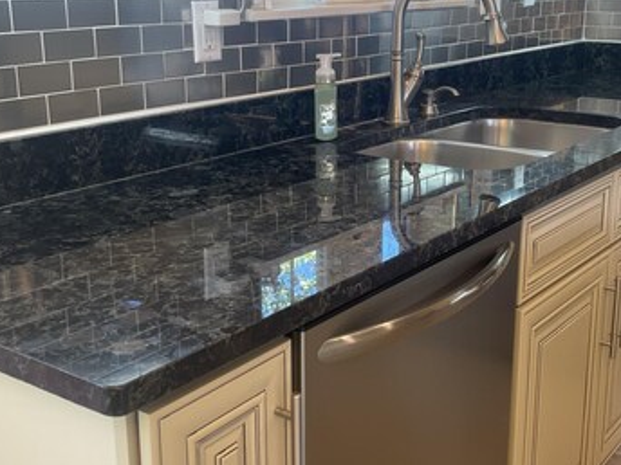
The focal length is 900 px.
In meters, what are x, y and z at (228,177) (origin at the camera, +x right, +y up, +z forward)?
(-0.15, 0.10, 1.68)

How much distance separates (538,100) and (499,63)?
0.22m

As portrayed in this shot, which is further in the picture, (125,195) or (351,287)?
(125,195)

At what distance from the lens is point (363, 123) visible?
2206mm

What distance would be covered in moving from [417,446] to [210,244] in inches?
17.7

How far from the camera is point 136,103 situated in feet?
5.46

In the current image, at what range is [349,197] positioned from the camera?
60.8 inches

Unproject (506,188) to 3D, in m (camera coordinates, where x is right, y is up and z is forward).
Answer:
(0.35, 0.08, 1.58)

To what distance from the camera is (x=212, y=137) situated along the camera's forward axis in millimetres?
1807

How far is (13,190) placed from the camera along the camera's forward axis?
4.84 ft

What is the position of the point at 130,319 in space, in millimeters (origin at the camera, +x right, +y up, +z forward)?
(-201, -98, 1027)

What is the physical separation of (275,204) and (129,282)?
41cm

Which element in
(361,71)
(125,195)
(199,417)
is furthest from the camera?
(361,71)

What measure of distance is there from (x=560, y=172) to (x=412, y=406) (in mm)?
593

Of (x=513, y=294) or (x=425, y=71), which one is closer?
(x=513, y=294)

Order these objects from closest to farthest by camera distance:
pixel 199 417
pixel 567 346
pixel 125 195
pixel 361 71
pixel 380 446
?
pixel 199 417 → pixel 380 446 → pixel 125 195 → pixel 567 346 → pixel 361 71

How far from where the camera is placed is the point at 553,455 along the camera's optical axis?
6.19 feet

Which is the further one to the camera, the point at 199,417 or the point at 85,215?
the point at 85,215

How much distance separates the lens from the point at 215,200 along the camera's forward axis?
1.53 m

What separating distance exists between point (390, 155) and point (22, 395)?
3.94 feet

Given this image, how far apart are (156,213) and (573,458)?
112 centimetres

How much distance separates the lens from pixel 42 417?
1001 millimetres

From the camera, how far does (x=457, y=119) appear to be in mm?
2294
